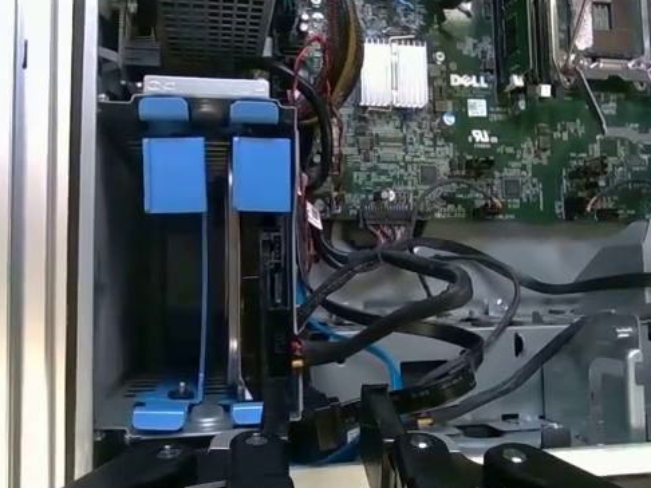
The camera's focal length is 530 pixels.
(1) Depth reading at the spot at column 102, row 133, in meters?
Solution: 0.173 meters
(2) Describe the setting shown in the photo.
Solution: It is the inside of an open computer case, with a circuit board, cables and a drive bay.
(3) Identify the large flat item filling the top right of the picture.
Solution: It is a green computer circuit board with the Dell name printed on it.
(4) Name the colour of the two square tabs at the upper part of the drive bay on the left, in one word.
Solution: Blue
(5) So which is further, the point at pixel column 265, row 307 or the spot at column 47, row 86?
Solution: the spot at column 47, row 86
